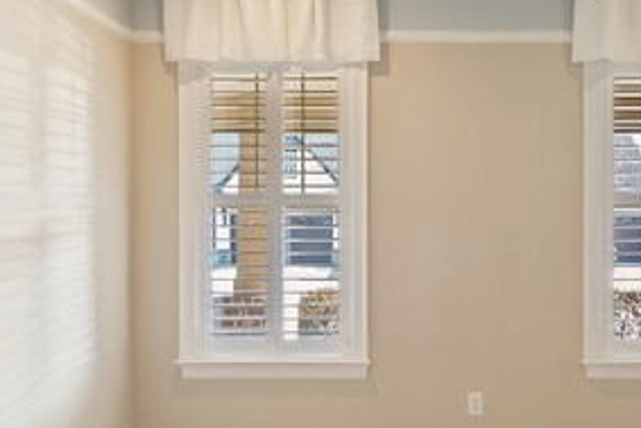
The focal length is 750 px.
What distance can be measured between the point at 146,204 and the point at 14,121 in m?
0.98

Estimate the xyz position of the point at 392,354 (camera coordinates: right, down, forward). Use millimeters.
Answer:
(382, 724, 3849)

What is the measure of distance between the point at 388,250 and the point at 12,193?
169 centimetres

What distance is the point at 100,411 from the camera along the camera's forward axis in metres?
3.80

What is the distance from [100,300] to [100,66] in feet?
3.64

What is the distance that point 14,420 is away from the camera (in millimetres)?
3204

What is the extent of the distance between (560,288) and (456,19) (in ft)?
4.86

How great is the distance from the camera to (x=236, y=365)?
13.0ft

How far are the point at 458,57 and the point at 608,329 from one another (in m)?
1.59

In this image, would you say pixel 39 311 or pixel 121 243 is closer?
pixel 39 311

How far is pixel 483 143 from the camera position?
149 inches

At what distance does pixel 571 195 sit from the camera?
3700 millimetres

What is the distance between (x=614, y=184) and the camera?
3.68 m

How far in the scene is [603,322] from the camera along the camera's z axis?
366 centimetres

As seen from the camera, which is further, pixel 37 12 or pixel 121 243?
pixel 121 243

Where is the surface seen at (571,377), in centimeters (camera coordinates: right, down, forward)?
(129, 84, 369)

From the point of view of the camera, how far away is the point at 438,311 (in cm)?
382

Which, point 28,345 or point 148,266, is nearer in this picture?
point 28,345

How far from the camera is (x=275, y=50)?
3.91m

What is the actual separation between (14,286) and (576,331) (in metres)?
2.55

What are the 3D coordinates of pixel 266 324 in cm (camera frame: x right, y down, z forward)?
(-26, 58, 399)
